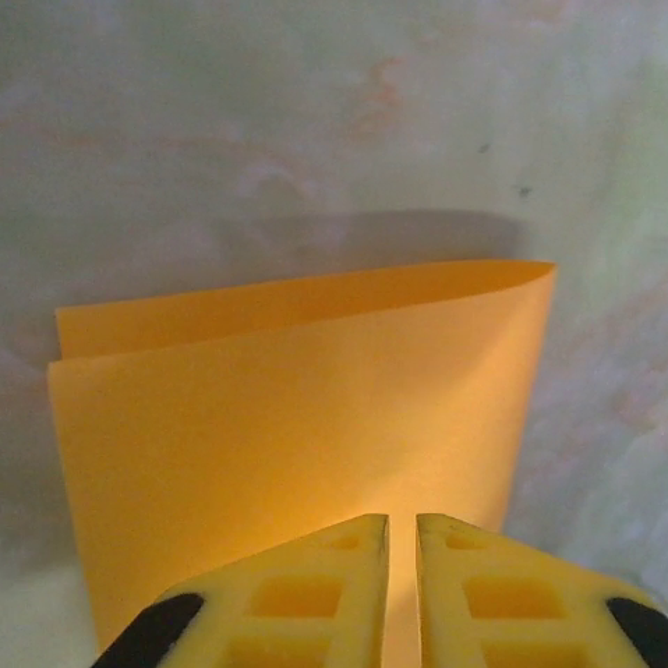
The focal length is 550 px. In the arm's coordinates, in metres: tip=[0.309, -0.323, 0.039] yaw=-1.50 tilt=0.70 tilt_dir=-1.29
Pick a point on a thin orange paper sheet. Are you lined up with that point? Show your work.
Thin orange paper sheet: pixel (233, 421)
Going straight down, the gripper lands at: (348, 461)
Gap right in the picture ≈ -0.021 m
Gap up in the picture ≈ 0.016 m
Picture right, in the arm's axes = (cos(yaw), sin(yaw)) = (cos(-1.50), sin(-1.50)) = (0.071, -0.997)
Picture up, in the arm's axes = (-sin(yaw), cos(yaw)) = (0.997, 0.071)
Move = gap right × picture right + gap up × picture up = -0.021 × (0.071, -0.997) + 0.016 × (0.997, 0.071) = (0.014, 0.022) m
New position = tip + move = (0.309, -0.323) + (0.014, 0.022) = (0.323, -0.301) m
Length of the move = √(0.014² + 0.022²) = 0.026 m
Lined up (within 0.02 m)? 0.026 ≥ 0.02, so no
